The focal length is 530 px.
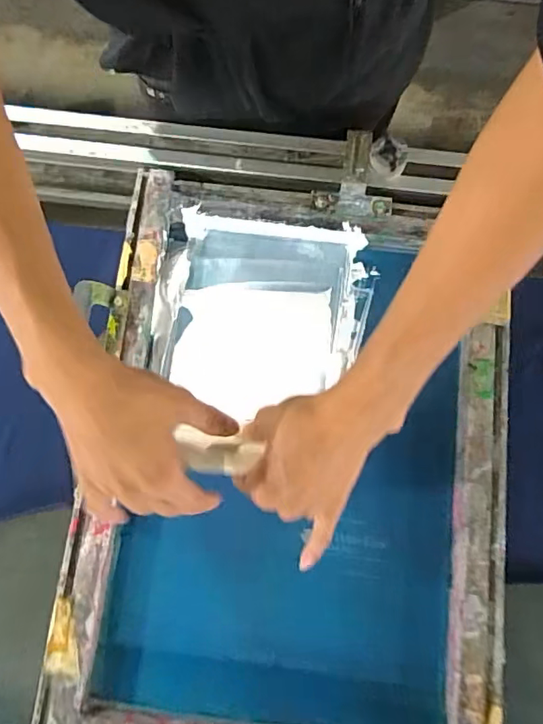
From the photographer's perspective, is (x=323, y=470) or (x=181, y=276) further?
(x=181, y=276)

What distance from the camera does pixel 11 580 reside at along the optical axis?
527 mm

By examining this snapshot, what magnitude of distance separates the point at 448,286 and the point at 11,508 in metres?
0.444

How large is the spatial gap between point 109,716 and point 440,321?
43.9cm

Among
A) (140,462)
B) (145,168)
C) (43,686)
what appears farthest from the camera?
(145,168)

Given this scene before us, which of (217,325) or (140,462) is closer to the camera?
(140,462)

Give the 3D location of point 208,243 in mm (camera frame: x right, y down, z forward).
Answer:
(-68, -129, 562)

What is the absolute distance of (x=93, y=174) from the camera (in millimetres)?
569

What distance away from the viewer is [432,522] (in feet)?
1.725

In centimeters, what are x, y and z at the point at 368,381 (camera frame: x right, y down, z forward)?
(6.2, 1.1, 34.7)

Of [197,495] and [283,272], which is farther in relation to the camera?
[283,272]

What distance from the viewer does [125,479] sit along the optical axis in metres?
0.358

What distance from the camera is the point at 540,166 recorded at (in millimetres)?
279

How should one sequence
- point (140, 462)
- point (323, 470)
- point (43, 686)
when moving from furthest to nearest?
point (43, 686) > point (323, 470) > point (140, 462)

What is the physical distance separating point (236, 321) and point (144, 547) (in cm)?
23.8

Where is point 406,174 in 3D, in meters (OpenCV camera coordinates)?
(0.143, -0.200, 0.551)

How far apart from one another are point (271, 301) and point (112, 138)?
9.94 inches

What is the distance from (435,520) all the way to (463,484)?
0.044 m

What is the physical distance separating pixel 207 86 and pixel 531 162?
348mm

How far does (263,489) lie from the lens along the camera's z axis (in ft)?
1.302

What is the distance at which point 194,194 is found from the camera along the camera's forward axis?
0.545 metres

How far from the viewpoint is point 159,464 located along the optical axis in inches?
14.27

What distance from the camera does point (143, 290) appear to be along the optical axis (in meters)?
0.531
